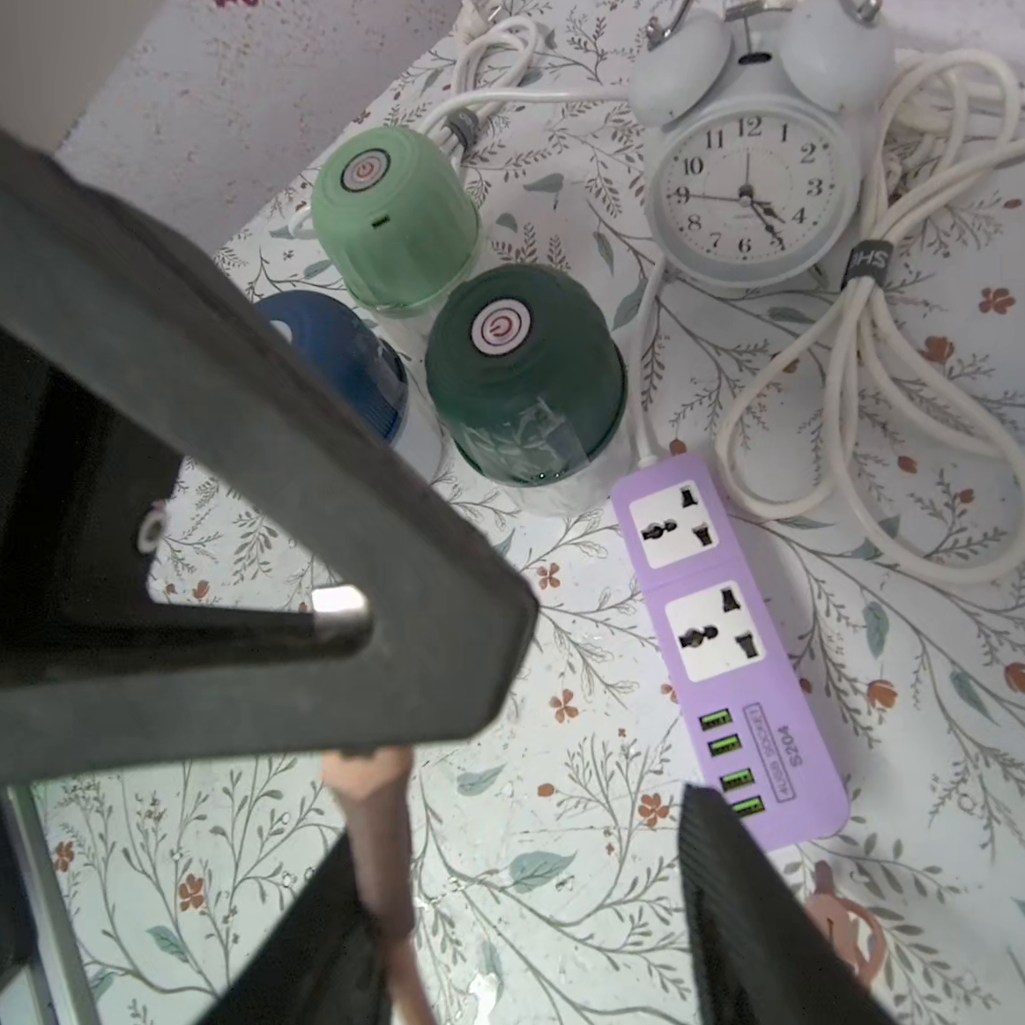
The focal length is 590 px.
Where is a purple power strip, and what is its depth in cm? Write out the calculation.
Position in the image: (760, 749)
Opposite edges: (671, 680), (778, 635)
Apparent size = √((778 - 671)² + (680 - 635)²) = 116 px
True size ≈ 4.9 cm
Depth = focal length · true size / apparent size = 590 · 4.9 / 116 = 24.9 cm
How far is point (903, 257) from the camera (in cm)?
33.4
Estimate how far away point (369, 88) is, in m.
0.587
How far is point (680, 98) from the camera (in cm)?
26.2
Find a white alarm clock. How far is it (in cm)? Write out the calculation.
Position in the image: (754, 88)
Opposite edges: (646, 141), (877, 136)
Apparent size = √((877 - 646)² + (141 - 136)²) = 231 px
True size ≈ 10.7 cm
Depth = focal length · true size / apparent size = 590 · 10.7 / 231 = 27.3 cm
